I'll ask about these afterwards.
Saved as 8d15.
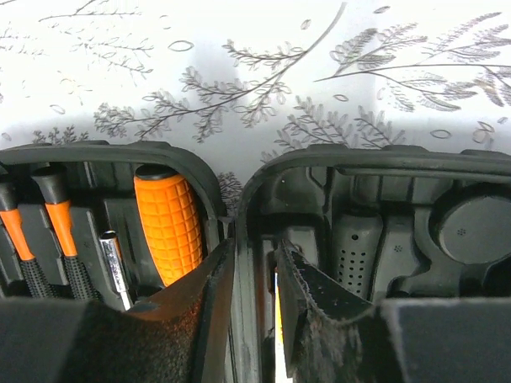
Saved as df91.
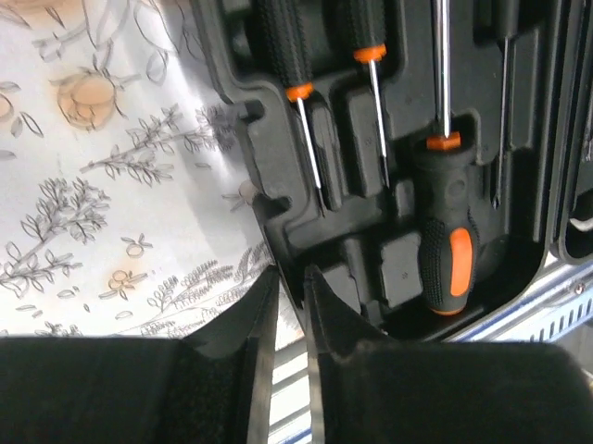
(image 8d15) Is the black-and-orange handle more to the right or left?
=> left
